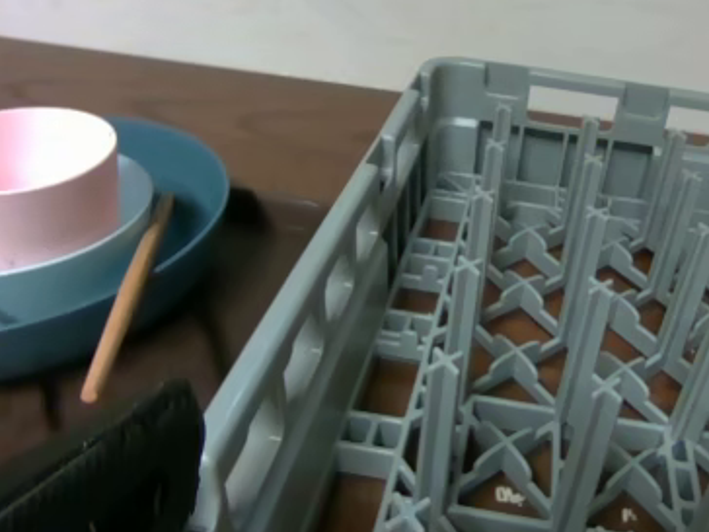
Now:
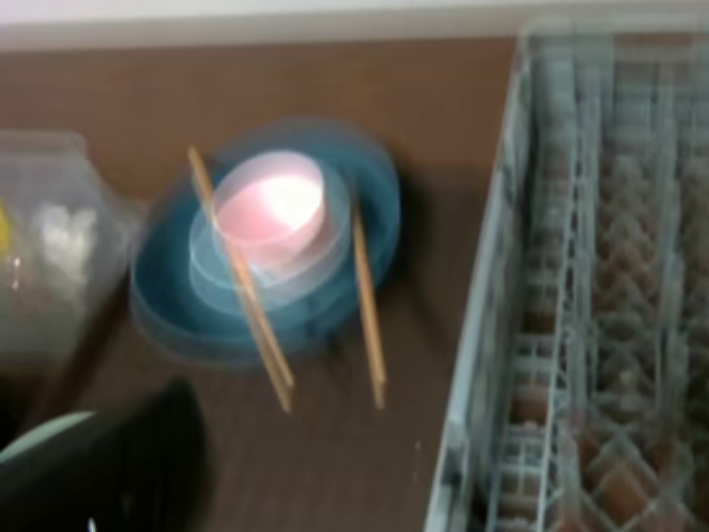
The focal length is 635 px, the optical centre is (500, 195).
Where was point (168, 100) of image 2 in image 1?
out of view
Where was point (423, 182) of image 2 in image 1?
[266, 223]
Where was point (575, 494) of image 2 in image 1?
out of view
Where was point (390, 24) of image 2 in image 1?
[274, 81]
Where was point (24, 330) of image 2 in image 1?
out of view
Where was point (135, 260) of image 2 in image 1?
out of view
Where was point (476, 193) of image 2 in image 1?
hidden
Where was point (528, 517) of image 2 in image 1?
out of view
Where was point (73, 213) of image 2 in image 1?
out of view
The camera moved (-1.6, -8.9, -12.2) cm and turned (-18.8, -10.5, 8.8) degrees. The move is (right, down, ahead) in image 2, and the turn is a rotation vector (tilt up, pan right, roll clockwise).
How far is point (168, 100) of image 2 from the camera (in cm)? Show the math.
Same point in image 1: out of view, so can't triangulate
Estimated depth ≈ 65.9 cm
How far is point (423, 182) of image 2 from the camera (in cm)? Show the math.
Same point in image 1: (266, 223)
Lens distortion: small
Corrected for the turn = (266, 223) rotated by (18.8, 10.5, -8.8) degrees = (377, 41)
Disparity in y = 41 − 182 = -141 px
Pixels from centre = 41 − 195 = -154 px
Depth = (focal length × move down − pixels from centre × move ahead) / disparity = (635 × (-8.9) − (-154) × (-12.2)) / (-141) = (-5651.5 − 1878.8) / (-141) = -7530.3 / (-141) = 53.4 cm
